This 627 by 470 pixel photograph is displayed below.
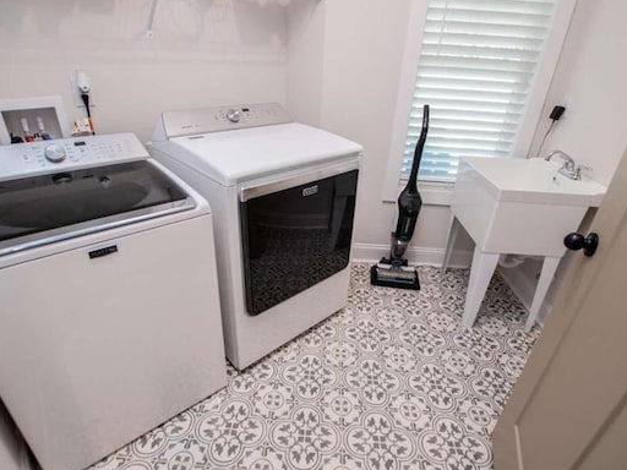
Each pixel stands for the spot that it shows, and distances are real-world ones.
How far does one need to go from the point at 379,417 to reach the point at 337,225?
84 cm

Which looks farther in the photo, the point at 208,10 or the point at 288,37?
the point at 288,37

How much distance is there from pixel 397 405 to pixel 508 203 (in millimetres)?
1006

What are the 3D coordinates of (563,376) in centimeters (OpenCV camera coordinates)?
(67, 38, 93)

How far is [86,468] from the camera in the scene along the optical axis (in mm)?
1223

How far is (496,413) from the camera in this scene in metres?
1.48

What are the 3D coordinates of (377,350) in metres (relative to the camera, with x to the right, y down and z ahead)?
(0.33, 0.59, 1.76)

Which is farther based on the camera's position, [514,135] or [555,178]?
[514,135]

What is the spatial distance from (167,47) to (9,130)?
0.75 meters

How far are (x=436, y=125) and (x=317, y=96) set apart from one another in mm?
728

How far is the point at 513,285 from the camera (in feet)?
7.41

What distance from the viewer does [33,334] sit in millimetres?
914

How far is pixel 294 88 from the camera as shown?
207 cm

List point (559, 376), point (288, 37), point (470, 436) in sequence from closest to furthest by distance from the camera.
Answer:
1. point (559, 376)
2. point (470, 436)
3. point (288, 37)

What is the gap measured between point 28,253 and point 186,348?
63cm

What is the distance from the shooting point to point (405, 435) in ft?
4.53

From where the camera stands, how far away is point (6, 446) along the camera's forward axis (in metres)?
1.03

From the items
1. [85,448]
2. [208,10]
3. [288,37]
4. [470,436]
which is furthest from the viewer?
[288,37]

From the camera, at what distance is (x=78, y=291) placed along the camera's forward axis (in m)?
0.95

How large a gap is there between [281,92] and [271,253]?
120cm

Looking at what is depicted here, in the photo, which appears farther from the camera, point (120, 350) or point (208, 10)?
point (208, 10)

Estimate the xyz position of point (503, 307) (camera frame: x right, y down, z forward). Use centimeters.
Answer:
(116, 44, 211)

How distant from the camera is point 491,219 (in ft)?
5.15
